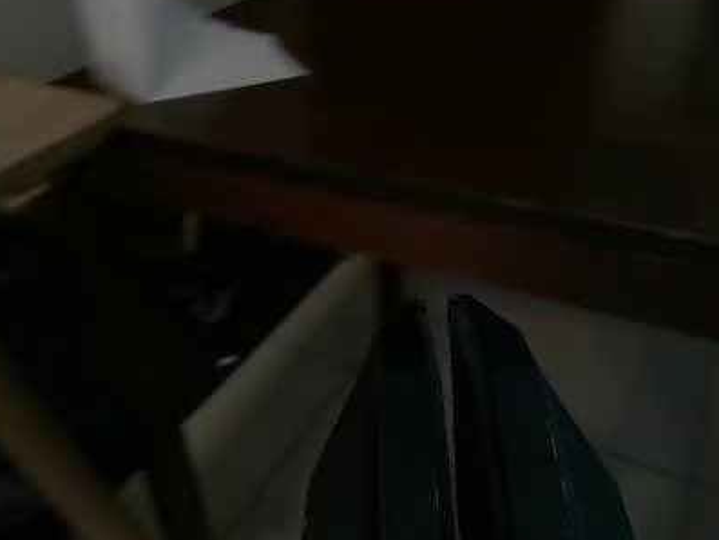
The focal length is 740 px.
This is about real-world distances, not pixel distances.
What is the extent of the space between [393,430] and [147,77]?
0.563 m

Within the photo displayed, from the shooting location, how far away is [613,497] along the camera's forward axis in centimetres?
8.2

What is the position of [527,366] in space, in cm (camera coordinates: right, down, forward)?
(1.9, 1.1, 8.3)

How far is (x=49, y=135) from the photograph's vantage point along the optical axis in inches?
19.48

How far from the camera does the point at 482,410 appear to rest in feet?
0.267

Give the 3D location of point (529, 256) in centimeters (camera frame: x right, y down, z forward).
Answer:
(9.5, -0.8, 41.0)

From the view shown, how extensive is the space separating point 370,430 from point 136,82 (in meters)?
0.560

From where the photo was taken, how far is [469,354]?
0.087 meters

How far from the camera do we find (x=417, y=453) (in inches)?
2.87

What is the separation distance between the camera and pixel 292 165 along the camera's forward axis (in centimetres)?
45.8

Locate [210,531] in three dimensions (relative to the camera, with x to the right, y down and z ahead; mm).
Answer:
(-194, 341, 976)

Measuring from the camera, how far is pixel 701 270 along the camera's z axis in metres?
0.369

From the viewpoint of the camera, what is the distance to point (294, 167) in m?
0.457

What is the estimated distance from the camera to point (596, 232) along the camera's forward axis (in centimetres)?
38.4
